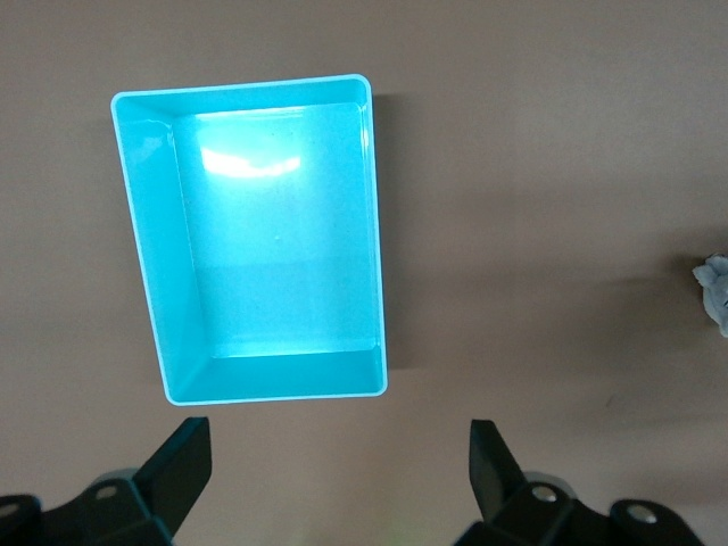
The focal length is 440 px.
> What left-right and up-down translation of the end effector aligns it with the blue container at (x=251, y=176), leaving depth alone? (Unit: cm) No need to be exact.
left by 13 centimetres / up by 15 centimetres
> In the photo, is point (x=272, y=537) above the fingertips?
no
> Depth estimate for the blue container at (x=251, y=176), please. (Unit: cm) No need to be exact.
about 52 centimetres
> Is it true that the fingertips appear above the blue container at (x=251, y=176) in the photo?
no
